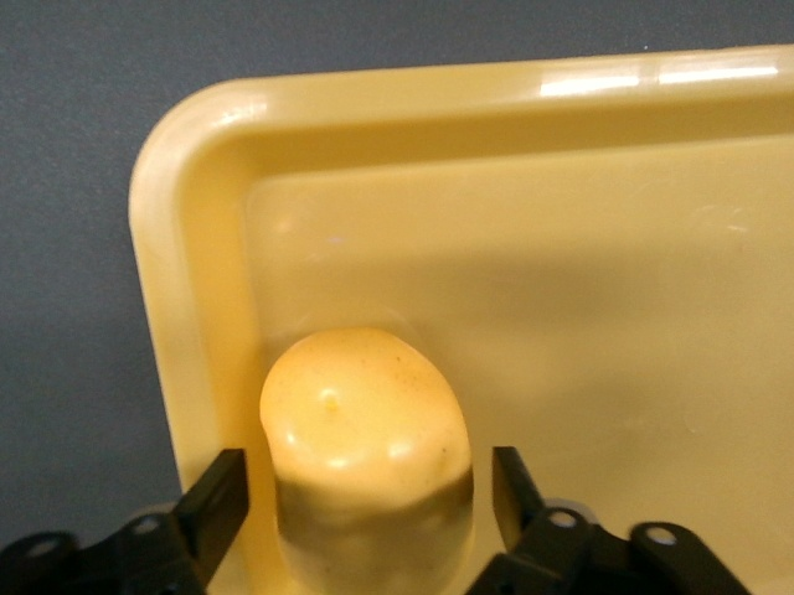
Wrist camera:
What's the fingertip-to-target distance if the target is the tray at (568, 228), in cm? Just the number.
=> 11.3
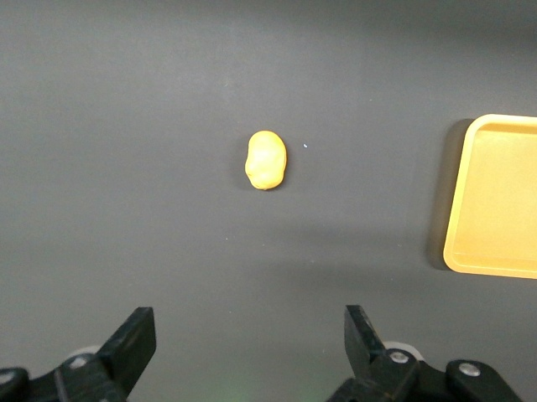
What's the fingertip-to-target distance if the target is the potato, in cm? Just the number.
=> 36.8
